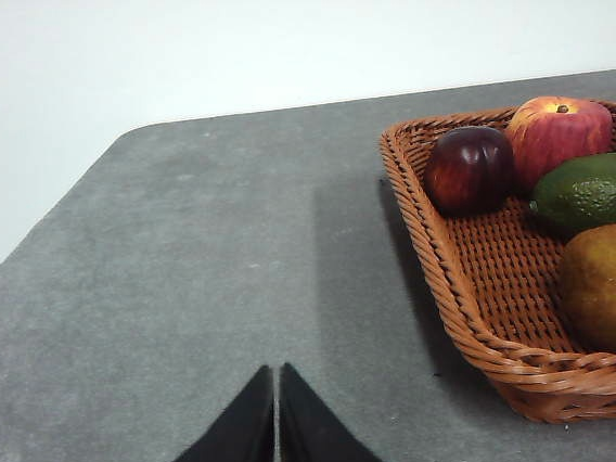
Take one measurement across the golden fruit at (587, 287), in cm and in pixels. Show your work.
Physical size: about 5.8 cm
Edges: (587, 230), (587, 344)
Size in the image = 344 - 230 = 114 px
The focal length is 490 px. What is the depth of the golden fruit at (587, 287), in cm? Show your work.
Depth = focal length * physical size / size in the image = 490 * 5.8 / 114 = 24.9 cm
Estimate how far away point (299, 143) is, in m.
0.587
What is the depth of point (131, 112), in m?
0.709
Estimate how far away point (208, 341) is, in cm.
31.1
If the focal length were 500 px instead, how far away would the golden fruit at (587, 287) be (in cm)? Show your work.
Depth = focal length * physical size / size in the image = 500 * 5.8 / 114 = 25.4 cm
